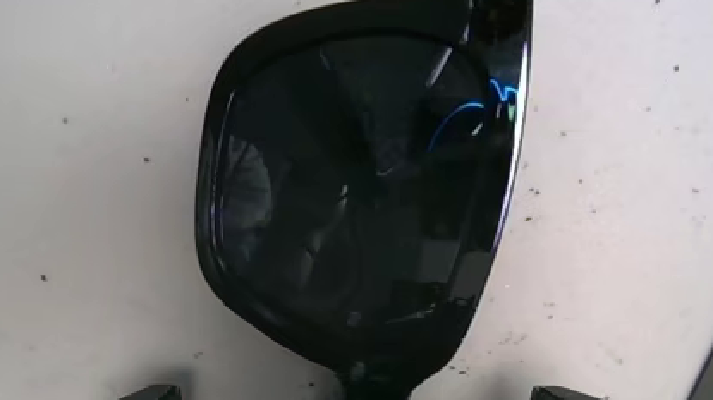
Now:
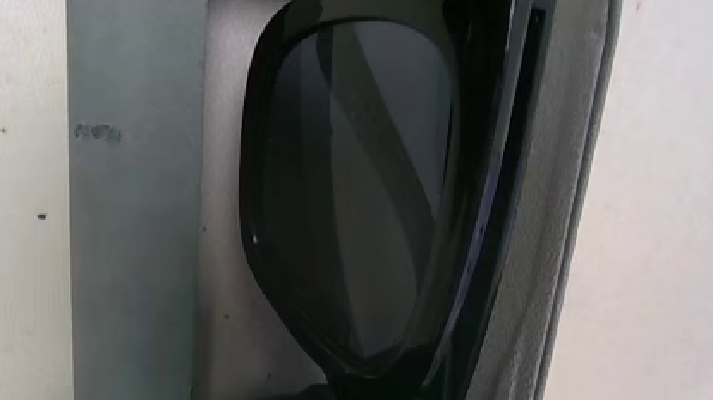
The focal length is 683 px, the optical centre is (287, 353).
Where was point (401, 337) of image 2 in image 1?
moved
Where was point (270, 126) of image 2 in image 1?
moved
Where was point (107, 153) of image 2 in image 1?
out of view
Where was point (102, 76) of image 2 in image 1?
out of view
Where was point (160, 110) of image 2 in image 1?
out of view
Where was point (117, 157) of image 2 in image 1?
out of view
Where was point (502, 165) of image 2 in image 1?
on the gripper
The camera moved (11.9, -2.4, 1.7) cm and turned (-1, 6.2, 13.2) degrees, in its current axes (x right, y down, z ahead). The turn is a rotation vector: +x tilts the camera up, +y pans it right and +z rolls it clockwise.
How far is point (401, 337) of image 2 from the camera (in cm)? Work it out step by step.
In image 1: it moved, so can't triangulate
Depth ≈ 11.1 cm
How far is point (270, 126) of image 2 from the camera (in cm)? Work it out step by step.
In image 1: it moved, so can't triangulate
Depth ≈ 11.9 cm
